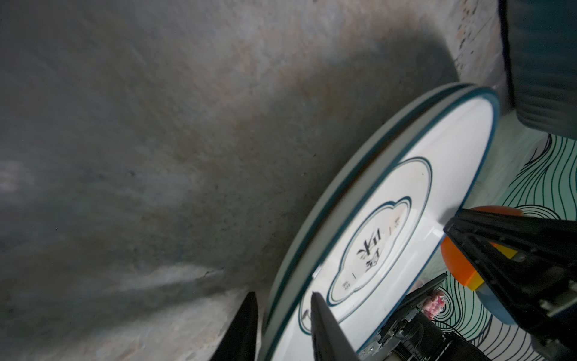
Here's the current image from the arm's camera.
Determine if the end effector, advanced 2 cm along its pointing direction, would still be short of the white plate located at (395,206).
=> Yes
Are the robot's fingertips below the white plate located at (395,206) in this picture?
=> Yes
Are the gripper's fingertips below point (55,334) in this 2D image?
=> No
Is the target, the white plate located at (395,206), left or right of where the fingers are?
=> Right
